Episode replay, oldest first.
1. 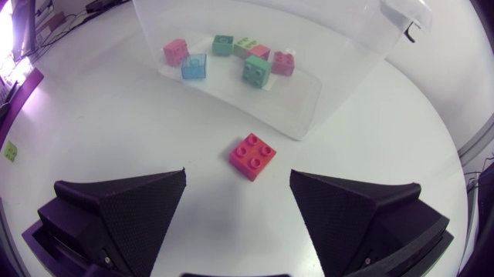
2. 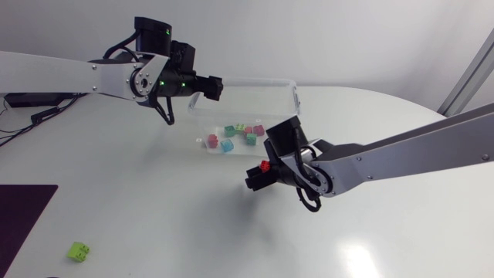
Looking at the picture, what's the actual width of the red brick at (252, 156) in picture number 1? 1.2 inches
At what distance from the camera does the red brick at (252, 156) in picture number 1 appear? 6.2 inches
